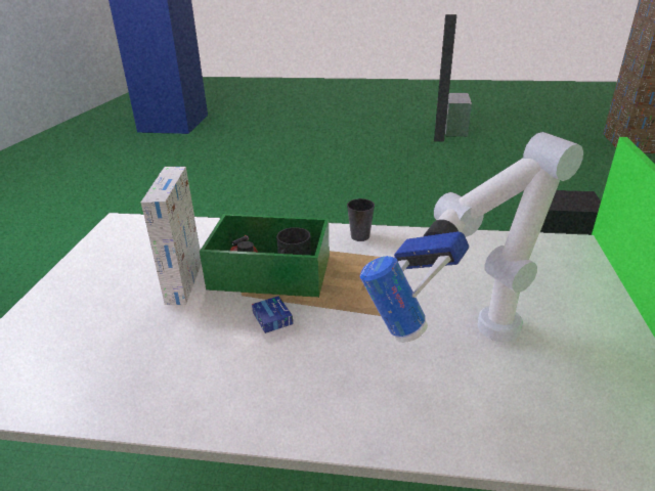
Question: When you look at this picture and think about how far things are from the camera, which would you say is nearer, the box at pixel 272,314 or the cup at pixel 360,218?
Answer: The box.

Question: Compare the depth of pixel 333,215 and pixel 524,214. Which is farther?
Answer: Pixel 333,215.

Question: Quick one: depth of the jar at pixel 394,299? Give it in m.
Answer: 0.93 metres.

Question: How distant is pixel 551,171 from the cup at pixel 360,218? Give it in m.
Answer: 0.61 metres.

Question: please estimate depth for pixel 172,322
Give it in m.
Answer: 1.26 metres.

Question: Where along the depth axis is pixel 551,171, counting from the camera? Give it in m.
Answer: 1.00 metres.

